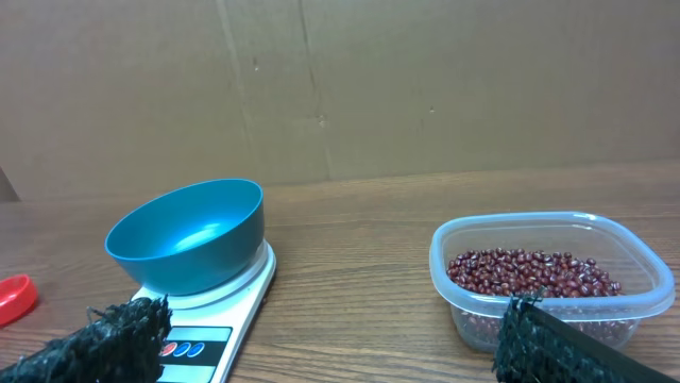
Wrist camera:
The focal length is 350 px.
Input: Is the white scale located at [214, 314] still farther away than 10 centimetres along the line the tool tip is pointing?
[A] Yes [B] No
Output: [A]
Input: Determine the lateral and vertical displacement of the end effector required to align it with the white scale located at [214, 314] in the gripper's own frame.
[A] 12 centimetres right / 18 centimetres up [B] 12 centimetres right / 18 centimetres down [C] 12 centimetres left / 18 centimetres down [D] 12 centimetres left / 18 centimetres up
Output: [C]
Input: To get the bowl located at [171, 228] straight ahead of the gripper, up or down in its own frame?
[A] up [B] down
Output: [B]
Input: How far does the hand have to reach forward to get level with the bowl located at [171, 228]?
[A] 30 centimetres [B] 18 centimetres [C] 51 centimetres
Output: [A]
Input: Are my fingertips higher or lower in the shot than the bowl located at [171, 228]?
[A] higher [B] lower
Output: [B]
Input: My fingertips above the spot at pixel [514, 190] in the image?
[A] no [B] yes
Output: [A]
